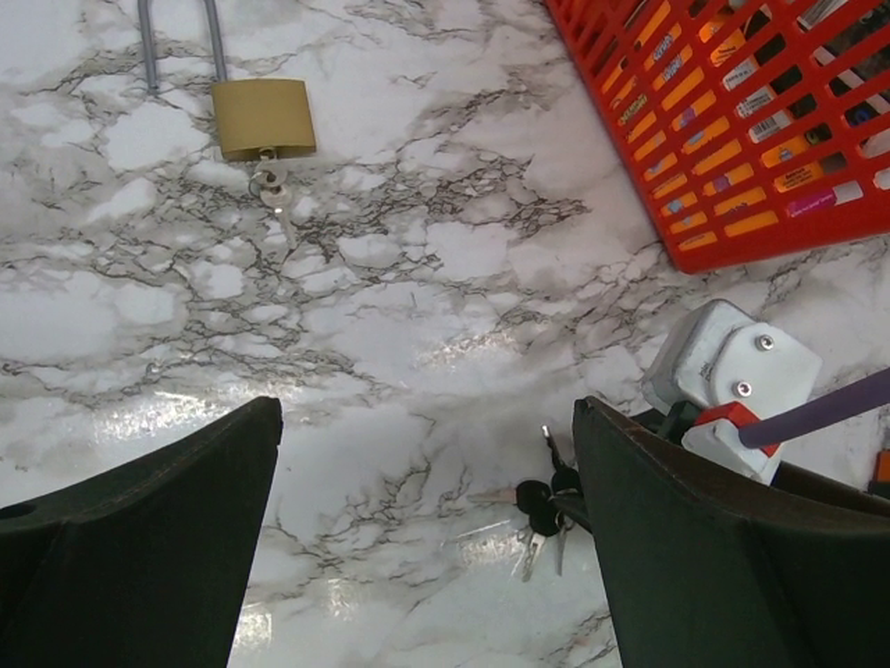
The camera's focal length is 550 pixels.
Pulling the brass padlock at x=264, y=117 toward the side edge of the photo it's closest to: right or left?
left
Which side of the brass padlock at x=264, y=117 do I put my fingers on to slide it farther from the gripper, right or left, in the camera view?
right
